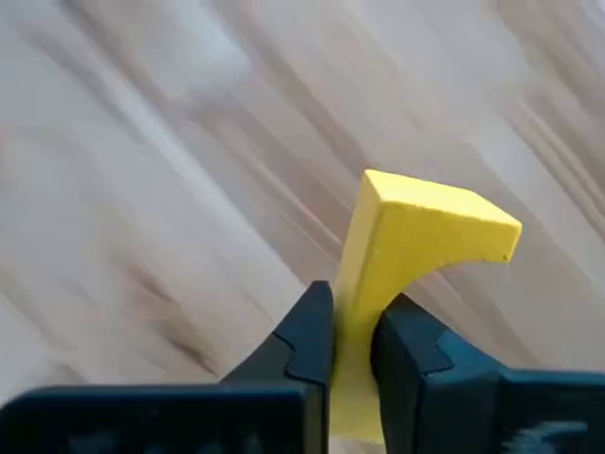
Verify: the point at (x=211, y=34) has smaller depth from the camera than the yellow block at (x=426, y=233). no
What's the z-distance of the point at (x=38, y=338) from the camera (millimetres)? 170 mm, roughly.
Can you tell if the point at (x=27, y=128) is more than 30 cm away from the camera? no
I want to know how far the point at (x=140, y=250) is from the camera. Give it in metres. The camera is 0.170 m from the point at (x=140, y=250).
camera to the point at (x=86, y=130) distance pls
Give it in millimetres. I'd say 171 mm.
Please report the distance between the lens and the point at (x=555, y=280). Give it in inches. It's roughly 6.6 in from the lens.
